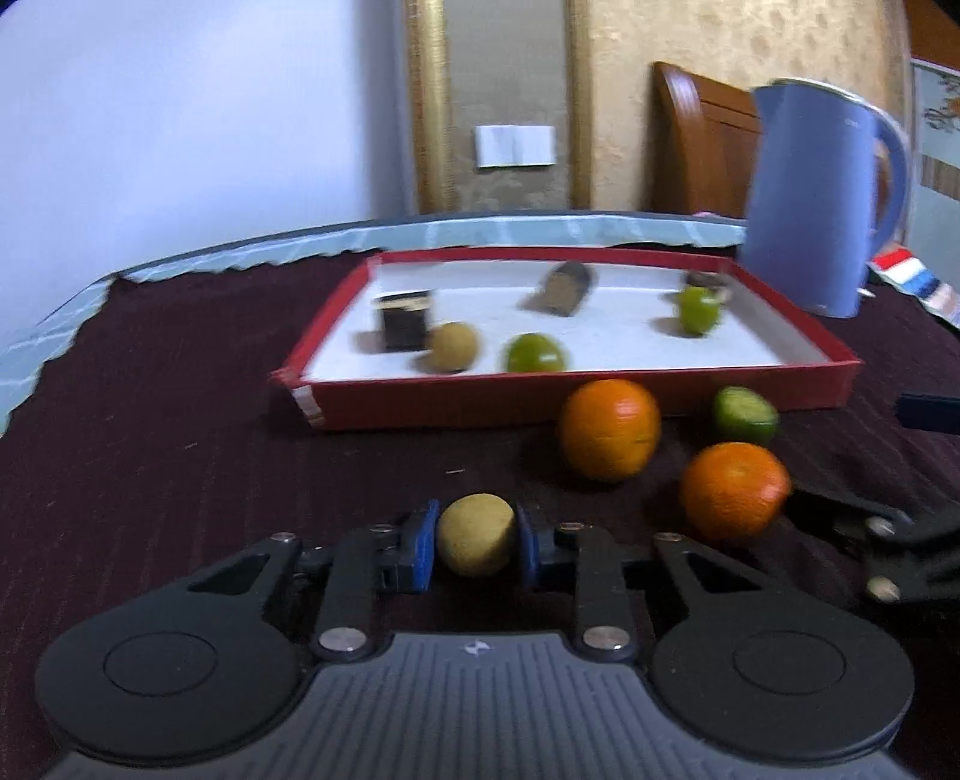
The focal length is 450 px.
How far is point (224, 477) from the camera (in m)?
0.19
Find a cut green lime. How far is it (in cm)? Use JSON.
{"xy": [744, 413], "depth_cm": 18.2}
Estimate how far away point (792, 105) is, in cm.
27.0
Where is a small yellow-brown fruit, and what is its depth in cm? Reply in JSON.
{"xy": [474, 535], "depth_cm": 12.9}
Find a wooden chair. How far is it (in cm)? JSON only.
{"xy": [699, 137], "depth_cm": 88.8}
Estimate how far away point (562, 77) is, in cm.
77.4
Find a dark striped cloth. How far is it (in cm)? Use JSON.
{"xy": [150, 420], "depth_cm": 23.4}
